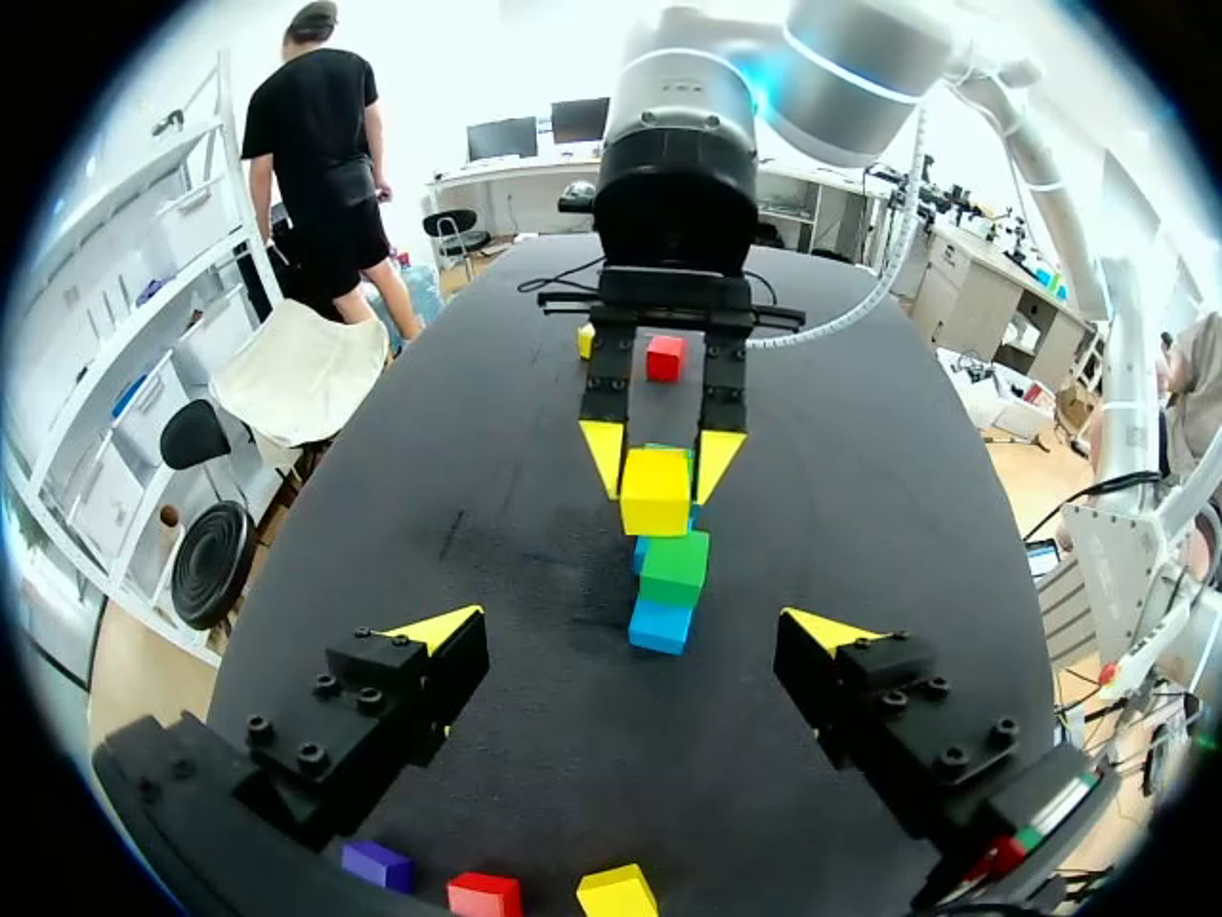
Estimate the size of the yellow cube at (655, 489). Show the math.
Actual size ≈ 4.2 cm
Endpoints: (653, 536), (657, 450)
Size in pixels = sqrt((657 - 653)^2 + (536 - 450)^2) = 86 px
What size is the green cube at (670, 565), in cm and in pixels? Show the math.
Actual size ≈ 3.0 cm
Endpoints: (644, 562), (705, 571)
Size in pixels = sqrt((705 - 644)^2 + (571 - 562)^2) = 62 px
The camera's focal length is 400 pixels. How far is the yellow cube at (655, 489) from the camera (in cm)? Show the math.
Distance = focal length * actual size / size in pixels = 400 * 4.2 / 86 = 19.5 cm
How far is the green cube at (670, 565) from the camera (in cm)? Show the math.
Distance = focal length * actual size / size in pixels = 400 * 3.0 / 62 = 19.4 cm
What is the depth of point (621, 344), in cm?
19.4
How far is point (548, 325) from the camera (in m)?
0.442
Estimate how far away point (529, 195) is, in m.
2.636
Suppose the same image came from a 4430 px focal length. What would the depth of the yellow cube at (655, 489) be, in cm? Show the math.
Distance = focal length * actual size / size in pixels = 4430 * 4.2 / 86 = 216.3 cm
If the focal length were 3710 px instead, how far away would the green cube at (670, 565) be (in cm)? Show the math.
Distance = focal length * actual size / size in pixels = 3710 * 3.0 / 62 = 179.5 cm
